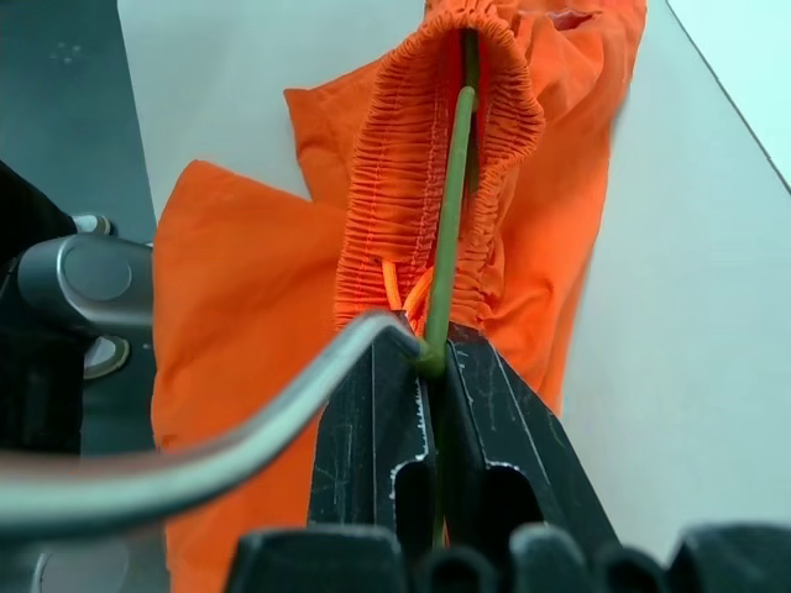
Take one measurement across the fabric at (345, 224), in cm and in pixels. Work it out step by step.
Actual size ≈ 25.8 cm
Edges: (160, 224), (598, 224)
Size in the image = 598 - 160 = 438 px
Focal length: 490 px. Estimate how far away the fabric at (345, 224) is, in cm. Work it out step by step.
Depth = focal length × actual size / size in the image = 490 × 25.8 / 438 = 28.9 cm
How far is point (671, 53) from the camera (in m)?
0.335
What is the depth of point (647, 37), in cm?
33.9
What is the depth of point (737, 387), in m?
0.269
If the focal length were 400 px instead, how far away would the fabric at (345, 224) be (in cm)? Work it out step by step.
Depth = focal length × actual size / size in the image = 400 × 25.8 / 438 = 23.6 cm
